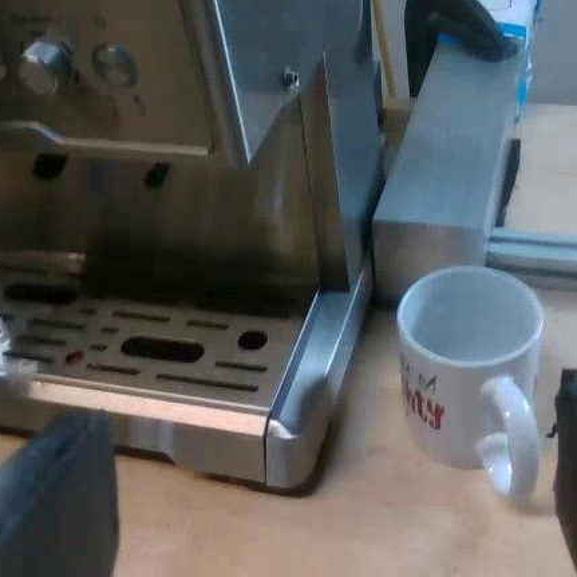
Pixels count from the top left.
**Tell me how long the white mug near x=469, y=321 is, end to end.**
End to end, the white mug near x=469, y=321 spans about 120 mm.

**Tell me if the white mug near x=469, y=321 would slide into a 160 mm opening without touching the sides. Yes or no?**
Yes

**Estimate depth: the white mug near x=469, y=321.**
The white mug near x=469, y=321 appears at a camera distance of 512 mm.

